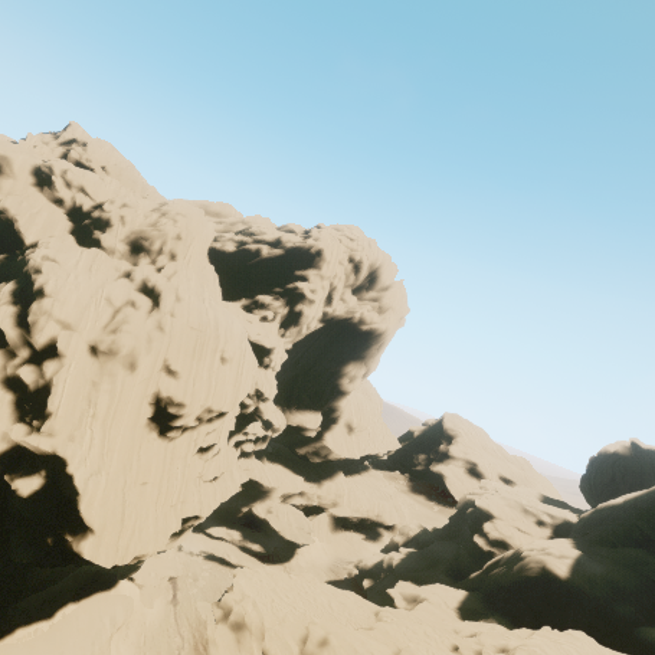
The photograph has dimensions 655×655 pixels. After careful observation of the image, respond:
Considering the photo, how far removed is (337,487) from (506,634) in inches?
1931

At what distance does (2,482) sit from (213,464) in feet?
70.3

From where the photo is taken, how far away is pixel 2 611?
33.0 meters

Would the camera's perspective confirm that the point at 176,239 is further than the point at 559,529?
No

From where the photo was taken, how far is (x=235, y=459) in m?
57.5

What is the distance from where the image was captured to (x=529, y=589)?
40680 millimetres

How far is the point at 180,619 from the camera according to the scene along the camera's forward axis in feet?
161

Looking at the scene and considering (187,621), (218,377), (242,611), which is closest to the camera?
(242,611)

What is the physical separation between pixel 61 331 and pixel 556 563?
155ft

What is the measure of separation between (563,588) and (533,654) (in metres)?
15.0

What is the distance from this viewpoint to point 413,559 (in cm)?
5846

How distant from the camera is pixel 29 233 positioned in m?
45.2

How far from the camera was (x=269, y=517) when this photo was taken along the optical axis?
212ft

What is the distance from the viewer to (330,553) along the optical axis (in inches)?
2765

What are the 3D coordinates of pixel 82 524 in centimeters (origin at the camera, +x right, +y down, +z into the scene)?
(-1604, 1294, 2949)

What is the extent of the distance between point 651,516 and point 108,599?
54868 millimetres

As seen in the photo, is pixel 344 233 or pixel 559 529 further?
pixel 344 233

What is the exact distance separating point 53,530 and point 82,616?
1995 cm

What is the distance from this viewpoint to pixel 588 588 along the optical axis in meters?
38.3

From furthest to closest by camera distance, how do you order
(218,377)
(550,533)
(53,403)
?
(550,533), (218,377), (53,403)

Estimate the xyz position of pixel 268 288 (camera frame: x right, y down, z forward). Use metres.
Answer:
(-7.63, -4.89, 59.17)

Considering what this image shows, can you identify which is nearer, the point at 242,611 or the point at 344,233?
the point at 242,611

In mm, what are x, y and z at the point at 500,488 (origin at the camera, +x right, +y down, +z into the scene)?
(24186, 22729, 64179)
